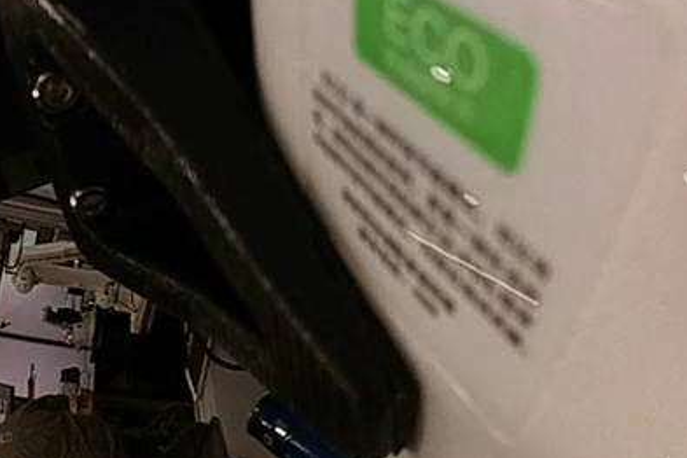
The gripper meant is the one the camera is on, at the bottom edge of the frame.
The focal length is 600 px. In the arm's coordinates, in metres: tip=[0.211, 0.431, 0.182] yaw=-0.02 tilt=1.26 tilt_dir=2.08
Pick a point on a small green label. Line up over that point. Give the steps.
Small green label: pixel (451, 63)
Spot straight below the gripper: (386, 452)
Offset right in the image: about 0.071 m
Offset up in the image: about 0.017 m
Image right, in the arm's axes = (cos(yaw), sin(yaw)) = (cos(-0.02), sin(-0.02)) = (1.000, -0.020)
Image up, in the arm's axes = (-sin(yaw), cos(yaw)) = (0.020, 1.000)
Move = offset right * image right + offset up * image up = 0.071 * (1.000, -0.020) + 0.017 * (0.020, 1.000) = (0.071, 0.016) m
New position = tip + move = (0.211, 0.431) + (0.071, 0.016) = (0.282, 0.447) m
Length of the move = sqrt(0.071^2 + 0.016^2) = 0.073 m
Lined up before the move (within 0.02 m)? 0.073 >= 0.02, so no
